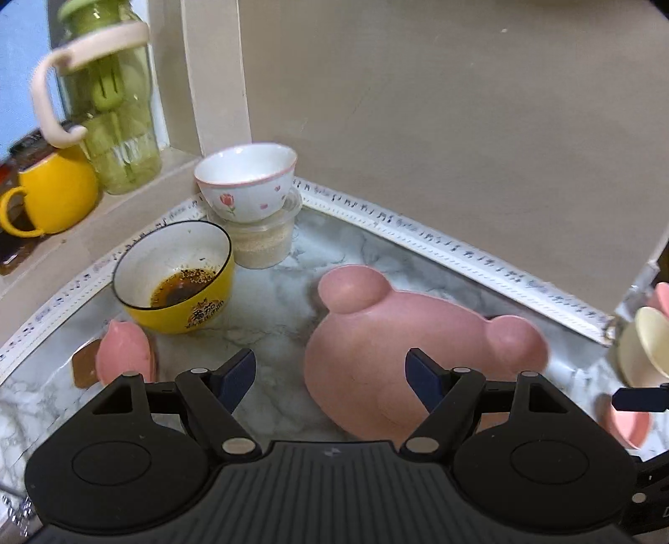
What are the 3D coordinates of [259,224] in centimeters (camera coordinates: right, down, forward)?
(-7.5, -5.7, 32.3)

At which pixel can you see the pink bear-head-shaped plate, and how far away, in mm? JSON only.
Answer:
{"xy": [401, 334], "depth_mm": 301}

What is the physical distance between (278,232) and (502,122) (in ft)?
0.860

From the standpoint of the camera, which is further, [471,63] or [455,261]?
[455,261]

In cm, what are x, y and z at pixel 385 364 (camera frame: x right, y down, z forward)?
(5.1, 7.9, 28.3)

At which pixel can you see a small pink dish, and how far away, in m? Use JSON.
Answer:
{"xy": [122, 355], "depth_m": 0.256}

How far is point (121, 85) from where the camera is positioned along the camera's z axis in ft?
0.761

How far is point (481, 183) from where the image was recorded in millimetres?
250

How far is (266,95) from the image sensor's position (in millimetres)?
332

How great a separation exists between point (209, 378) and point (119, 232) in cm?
29.2

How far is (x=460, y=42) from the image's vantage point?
0.180 metres

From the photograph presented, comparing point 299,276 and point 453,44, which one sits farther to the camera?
point 299,276

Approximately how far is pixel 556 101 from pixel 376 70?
0.161 metres

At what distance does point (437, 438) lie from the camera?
0.062 meters

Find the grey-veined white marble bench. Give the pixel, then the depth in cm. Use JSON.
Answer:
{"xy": [275, 301], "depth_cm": 34.4}

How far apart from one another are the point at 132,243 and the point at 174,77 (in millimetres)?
210

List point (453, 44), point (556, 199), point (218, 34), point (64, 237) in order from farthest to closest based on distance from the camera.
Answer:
point (218, 34), point (64, 237), point (556, 199), point (453, 44)

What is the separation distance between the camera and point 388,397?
26.0cm

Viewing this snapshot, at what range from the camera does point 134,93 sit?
255mm

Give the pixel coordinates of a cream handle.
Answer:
[103, 46]

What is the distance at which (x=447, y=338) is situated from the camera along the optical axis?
0.291m

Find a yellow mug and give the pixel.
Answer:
(54, 192)
